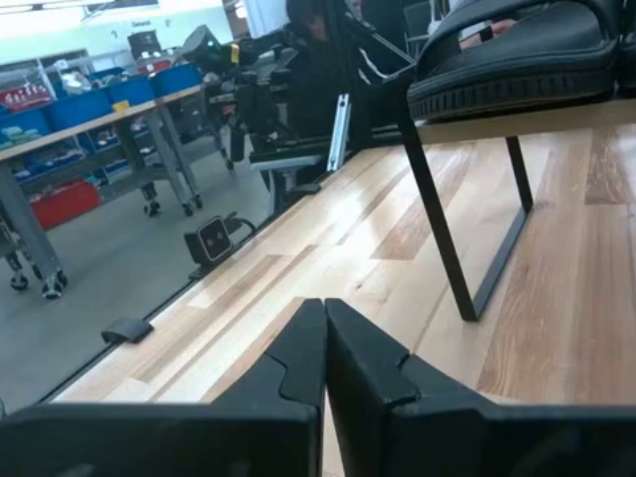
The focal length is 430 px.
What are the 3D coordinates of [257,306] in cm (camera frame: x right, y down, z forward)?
(-5.8, 6.4, 40.5)

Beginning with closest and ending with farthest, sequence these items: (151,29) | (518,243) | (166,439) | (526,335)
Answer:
(166,439) → (526,335) → (518,243) → (151,29)

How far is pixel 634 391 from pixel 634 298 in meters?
0.087

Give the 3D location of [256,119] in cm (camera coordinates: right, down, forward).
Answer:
(-13.7, -26.0, 94.0)

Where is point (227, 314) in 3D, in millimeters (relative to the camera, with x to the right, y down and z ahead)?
(-87, 73, 405)

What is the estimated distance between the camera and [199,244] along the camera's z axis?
0.493 m

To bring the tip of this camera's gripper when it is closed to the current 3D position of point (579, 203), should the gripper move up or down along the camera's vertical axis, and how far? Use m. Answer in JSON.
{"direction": "up", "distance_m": 0.053}

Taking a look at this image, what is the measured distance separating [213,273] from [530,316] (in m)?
0.328

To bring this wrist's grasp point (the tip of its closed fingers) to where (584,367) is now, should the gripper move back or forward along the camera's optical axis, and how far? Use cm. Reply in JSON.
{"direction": "forward", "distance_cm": 14.9}

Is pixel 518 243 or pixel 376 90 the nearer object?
pixel 518 243

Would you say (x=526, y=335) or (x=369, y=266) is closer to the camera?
(x=526, y=335)

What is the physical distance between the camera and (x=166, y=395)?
1.042 feet

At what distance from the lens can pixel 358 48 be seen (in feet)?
2.502

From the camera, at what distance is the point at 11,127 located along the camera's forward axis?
184.7 cm

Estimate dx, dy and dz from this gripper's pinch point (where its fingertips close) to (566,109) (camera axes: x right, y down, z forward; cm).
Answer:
(11.6, -8.1, 10.5)

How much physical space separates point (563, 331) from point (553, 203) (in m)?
0.210

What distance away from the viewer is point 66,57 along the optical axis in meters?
3.189

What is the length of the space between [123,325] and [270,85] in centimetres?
62.2

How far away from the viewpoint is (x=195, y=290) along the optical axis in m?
0.469

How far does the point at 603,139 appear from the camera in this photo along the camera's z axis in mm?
588

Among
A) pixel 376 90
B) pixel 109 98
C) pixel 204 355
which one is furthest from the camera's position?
pixel 109 98

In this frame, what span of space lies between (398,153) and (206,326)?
0.499 meters

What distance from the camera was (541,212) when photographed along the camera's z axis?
444 millimetres

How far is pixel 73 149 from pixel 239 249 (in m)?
2.724

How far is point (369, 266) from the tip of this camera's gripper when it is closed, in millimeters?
319

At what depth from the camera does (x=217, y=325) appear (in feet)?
1.285
